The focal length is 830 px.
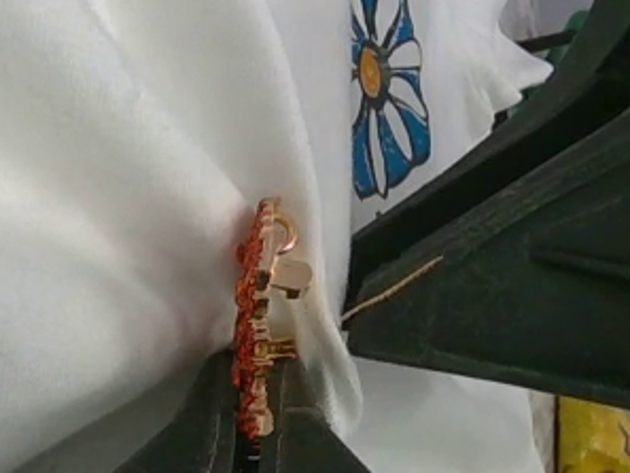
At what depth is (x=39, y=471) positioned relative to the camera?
121 millimetres

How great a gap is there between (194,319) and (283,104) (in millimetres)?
41

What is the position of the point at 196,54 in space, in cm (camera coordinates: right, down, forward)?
(-2.1, -3.1, 14.4)

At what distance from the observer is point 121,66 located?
126 mm

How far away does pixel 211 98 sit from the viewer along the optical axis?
145 millimetres

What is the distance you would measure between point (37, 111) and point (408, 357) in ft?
0.235

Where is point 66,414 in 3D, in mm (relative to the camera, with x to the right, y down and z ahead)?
(-37, 26, 121)

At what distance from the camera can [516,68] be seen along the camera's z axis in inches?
17.74

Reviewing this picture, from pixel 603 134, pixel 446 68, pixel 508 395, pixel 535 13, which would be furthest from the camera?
pixel 535 13

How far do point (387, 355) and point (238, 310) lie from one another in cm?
2.7

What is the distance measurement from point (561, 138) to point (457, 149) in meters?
0.181

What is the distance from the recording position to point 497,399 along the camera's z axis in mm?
375

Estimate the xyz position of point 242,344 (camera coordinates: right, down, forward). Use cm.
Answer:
(-1.1, 1.7, 12.9)

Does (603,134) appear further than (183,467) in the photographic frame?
Yes

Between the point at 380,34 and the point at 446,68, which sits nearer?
the point at 380,34

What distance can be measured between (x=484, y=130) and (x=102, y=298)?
0.298m

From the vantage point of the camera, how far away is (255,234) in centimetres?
13.6

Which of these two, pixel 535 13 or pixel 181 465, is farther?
pixel 535 13

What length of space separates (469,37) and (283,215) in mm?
274

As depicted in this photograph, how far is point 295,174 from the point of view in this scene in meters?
0.148

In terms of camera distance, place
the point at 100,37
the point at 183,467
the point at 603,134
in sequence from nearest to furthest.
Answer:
the point at 183,467 < the point at 100,37 < the point at 603,134

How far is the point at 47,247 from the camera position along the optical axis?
0.120 m

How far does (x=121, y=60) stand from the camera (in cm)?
12.7
